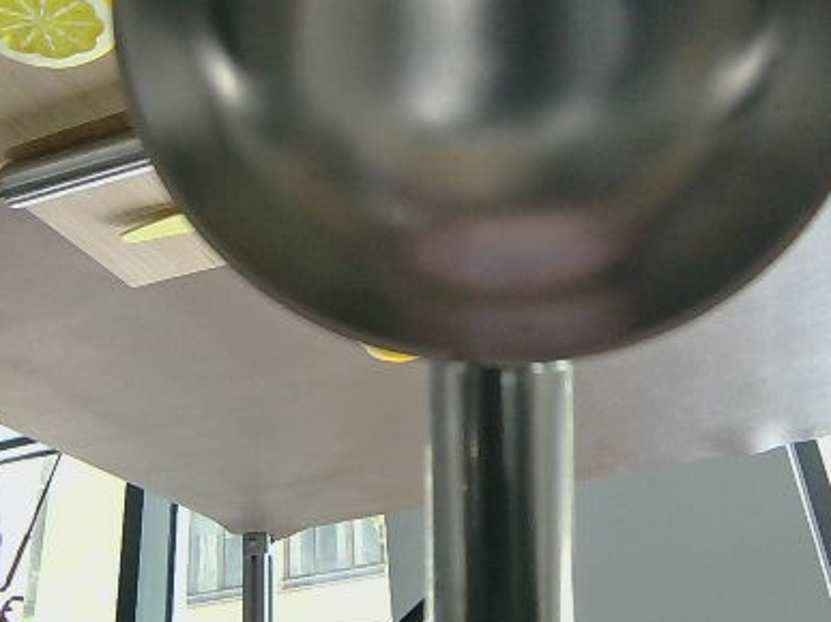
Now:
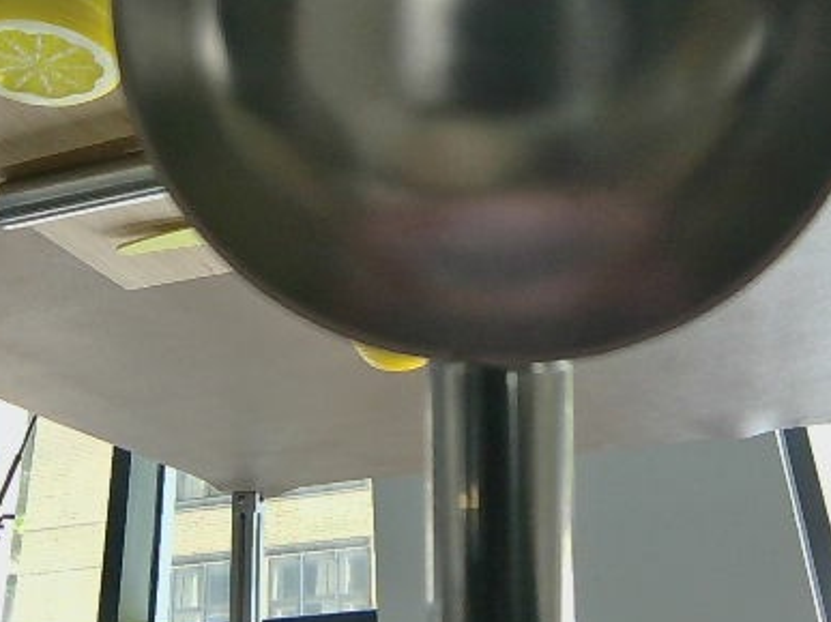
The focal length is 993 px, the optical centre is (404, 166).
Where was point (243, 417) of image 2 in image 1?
[251, 442]
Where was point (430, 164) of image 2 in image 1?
moved
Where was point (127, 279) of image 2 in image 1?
[132, 275]
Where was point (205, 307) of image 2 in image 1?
[209, 312]
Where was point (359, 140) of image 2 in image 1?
moved
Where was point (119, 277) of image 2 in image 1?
[123, 272]
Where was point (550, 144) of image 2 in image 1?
moved
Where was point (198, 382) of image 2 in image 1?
[205, 402]
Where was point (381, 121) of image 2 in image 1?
moved
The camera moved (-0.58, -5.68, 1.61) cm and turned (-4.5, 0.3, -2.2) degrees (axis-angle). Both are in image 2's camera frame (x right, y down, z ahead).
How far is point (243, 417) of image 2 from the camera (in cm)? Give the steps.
Match in image 1: (251, 442)
Lens distortion: small
With the camera's turn undone = (251, 442) rotated by (4.5, -0.3, 2.2) degrees = (240, 354)
Parallax in y = 354 − 417 = -63 px
Pixels from centre = 354 − 166 = 188 px
Depth = (focal length × move down − pixels from centre × move ahead) ÷ parallax = (993 × (-5.68) − 188 × 1.61) ÷ (-63) = (-5640.24 − 302.68) ÷ (-63) = -5942.92 ÷ (-63) = 94.3 cm
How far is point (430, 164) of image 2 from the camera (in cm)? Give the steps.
Match in image 1: it moved, so can't triangulate
Depth by eye ≈ 10.1 cm
